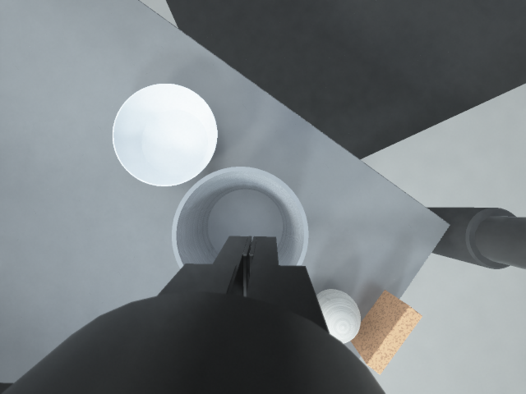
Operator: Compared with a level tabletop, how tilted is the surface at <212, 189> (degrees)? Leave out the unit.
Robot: 83
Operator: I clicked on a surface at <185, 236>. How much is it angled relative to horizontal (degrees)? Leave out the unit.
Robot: 86
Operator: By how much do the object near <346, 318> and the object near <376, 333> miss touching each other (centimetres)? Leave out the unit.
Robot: 2.2
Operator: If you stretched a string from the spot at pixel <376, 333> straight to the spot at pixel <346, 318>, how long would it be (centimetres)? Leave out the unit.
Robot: 6.2
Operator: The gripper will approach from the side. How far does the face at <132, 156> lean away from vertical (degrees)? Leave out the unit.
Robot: 29
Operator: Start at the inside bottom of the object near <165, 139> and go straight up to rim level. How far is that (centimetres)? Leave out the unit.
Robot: 3.8
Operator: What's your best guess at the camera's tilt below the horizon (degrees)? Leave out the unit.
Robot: 87
